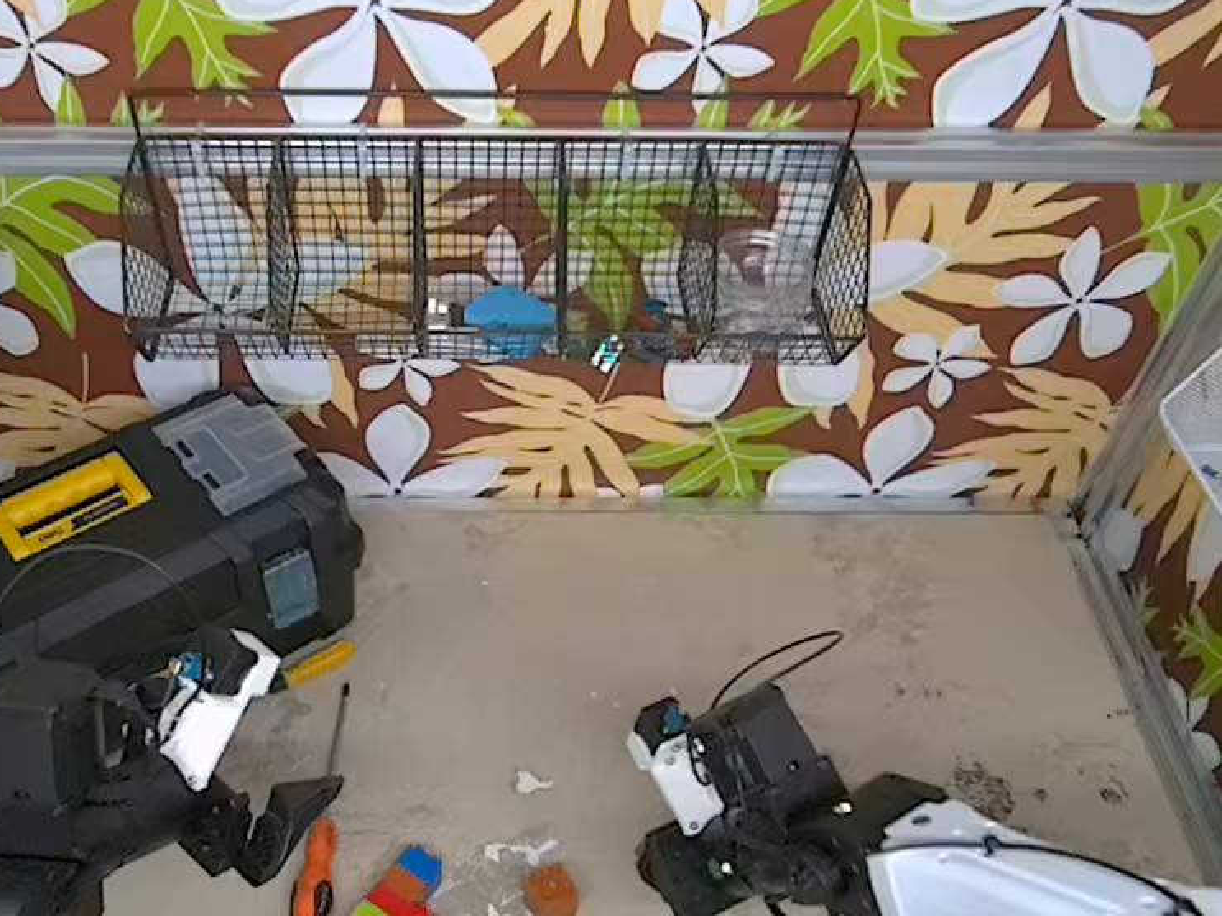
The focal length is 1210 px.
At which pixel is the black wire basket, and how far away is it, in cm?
(576, 229), 98.7 cm
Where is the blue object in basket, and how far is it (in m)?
(513, 321), 0.961 m
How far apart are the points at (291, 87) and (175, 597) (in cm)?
40.4
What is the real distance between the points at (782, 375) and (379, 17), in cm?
50.1
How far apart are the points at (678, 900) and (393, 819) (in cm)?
28.2
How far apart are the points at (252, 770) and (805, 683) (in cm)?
49.9
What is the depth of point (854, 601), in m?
1.16
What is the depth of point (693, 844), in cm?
82.1
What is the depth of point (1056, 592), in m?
1.18
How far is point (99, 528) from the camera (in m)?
0.97
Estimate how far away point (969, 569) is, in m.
1.20
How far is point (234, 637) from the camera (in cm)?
71.3
